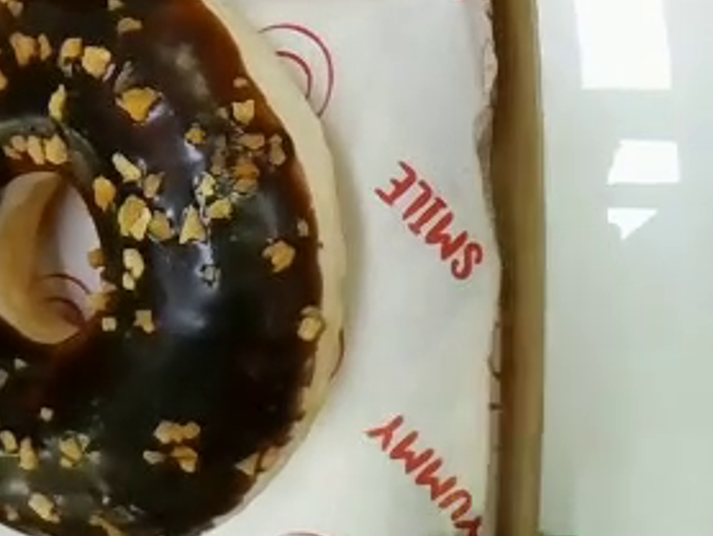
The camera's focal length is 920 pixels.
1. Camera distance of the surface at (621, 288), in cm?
14.5 centimetres.
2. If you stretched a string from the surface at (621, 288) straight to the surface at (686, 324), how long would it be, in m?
0.012 metres.
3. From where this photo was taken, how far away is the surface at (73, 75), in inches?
4.8 inches.
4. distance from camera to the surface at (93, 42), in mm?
122 millimetres.
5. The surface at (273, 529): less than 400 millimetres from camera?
Yes.
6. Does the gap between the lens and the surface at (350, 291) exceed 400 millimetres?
No.
